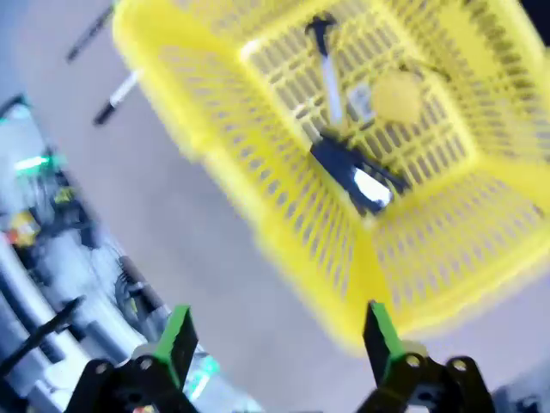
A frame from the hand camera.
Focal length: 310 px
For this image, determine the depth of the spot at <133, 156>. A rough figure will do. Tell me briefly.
The estimated depth of the spot at <133, 156> from the camera is 43 centimetres.
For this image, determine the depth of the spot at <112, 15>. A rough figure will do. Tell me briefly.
The estimated depth of the spot at <112, 15> from the camera is 36 centimetres.
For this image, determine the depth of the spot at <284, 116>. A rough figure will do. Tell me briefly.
The estimated depth of the spot at <284, 116> from the camera is 36 centimetres.
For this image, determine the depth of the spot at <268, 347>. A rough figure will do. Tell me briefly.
The estimated depth of the spot at <268, 347> from the camera is 49 centimetres.
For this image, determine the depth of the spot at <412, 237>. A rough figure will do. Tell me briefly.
The estimated depth of the spot at <412, 237> from the camera is 31 centimetres.
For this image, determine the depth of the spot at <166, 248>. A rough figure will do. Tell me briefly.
The estimated depth of the spot at <166, 248> from the camera is 47 centimetres.
